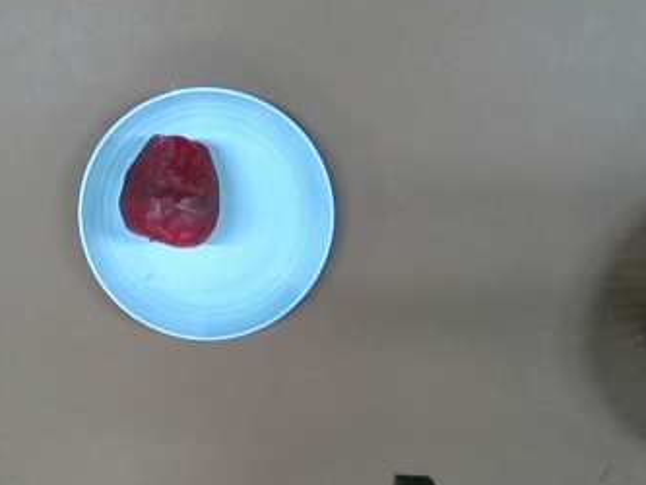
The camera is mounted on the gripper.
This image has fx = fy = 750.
Q1. closer to camera: the apple at [173, 191] or the blue plate at [272, 268]?
A1. The apple.

Q2. Estimate the distance between the camera and the spot at [565, 165]. Roughly is fine. Write numbers in words.
A2. Sixty-three centimetres.

Q3. From the camera's point of view, is the spot at [307, 340] more than 32 centimetres away? True or false?
A3. True.

Q4. Does the spot at [171, 150] sit beyond the 70 centimetres mark from the camera? True or false?
A4. False.

Q5. For this image, determine the depth of the spot at [555, 189]. Roughly is fine. Write numbers in words.
A5. Sixty-three centimetres.

Q6. For this image, determine the depth of the spot at [416, 241]. Roughly is fine. Write numbers in words.
A6. Sixty-three centimetres.

